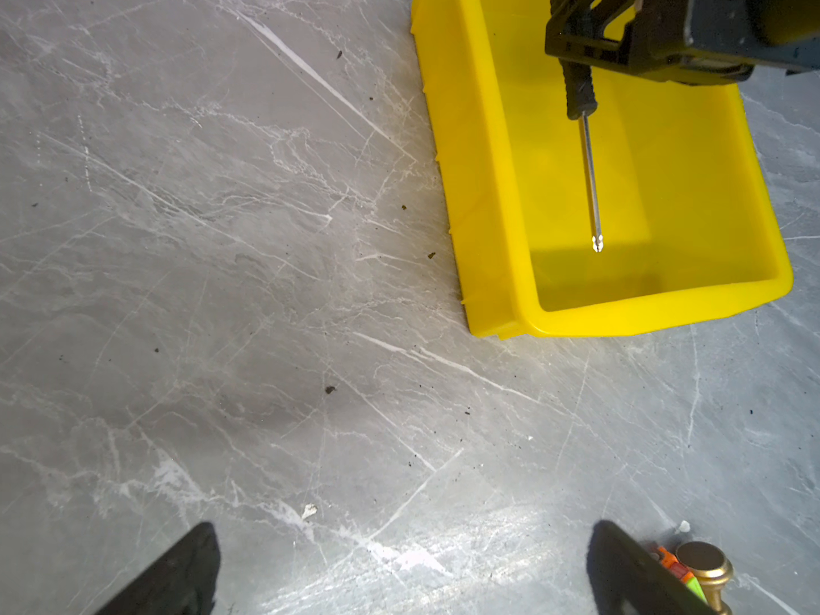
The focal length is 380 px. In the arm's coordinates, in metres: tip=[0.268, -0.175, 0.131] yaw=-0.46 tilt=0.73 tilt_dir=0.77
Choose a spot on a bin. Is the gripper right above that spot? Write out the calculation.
Bin: pixel (642, 313)
Where the gripper would land: (351, 474)
Error right in the image ≈ 0.129 m
Error up in the image ≈ 0.075 m
Image right, in the arm's axes = (cos(yaw), sin(yaw)) = (cos(-0.46), sin(-0.46)) = (0.896, -0.444)
Image up, in the arm's axes = (-sin(yaw), cos(yaw)) = (0.444, 0.896)
Move = error right * image right + error up * image up = 0.129 * (0.896, -0.444) + 0.075 * (0.444, 0.896) = (0.149, 0.010) m
Target = tip + move = (0.268, -0.175) + (0.149, 0.010) = (0.417, -0.165) m
Distance to move = sqrt(0.149^2 + 0.010^2) = 0.149 m
Lined up (within 0.02 m)? 0.149 >= 0.02, so no
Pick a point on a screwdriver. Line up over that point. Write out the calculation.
Screwdriver: pixel (589, 168)
Where the gripper would land: (351, 474)
Error right in the image ≈ 0.142 m
Error up in the image ≈ 0.174 m
Image right, in the arm's axes = (cos(yaw), sin(yaw)) = (cos(-0.46), sin(-0.46)) = (0.896, -0.444)
Image up, in the arm's axes = (-sin(yaw), cos(yaw)) = (0.444, 0.896)
Move = error right * image right + error up * image up = 0.142 * (0.896, -0.444) + 0.174 * (0.444, 0.896) = (0.204, 0.093) m
Target = tip + move = (0.268, -0.175) + (0.204, 0.093) = (0.472, -0.082) m
Distance to move = sqrt(0.204^2 + 0.093^2) = 0.224 m
Lined up before the move (within 0.02 m)? 0.224 >= 0.02, so no
